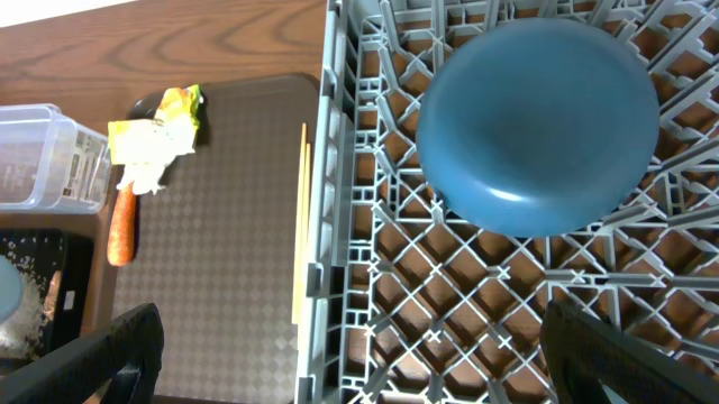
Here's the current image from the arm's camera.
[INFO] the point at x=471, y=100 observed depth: 30.2 cm.
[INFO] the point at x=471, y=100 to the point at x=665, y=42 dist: 24.6 cm.
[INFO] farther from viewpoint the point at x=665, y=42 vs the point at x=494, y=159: The point at x=665, y=42.
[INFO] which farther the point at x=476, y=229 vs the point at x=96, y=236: The point at x=96, y=236.
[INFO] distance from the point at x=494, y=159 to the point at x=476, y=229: 11.0 cm.
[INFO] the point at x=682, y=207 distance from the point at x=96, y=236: 68.7 cm.
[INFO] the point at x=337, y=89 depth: 37.5 cm.
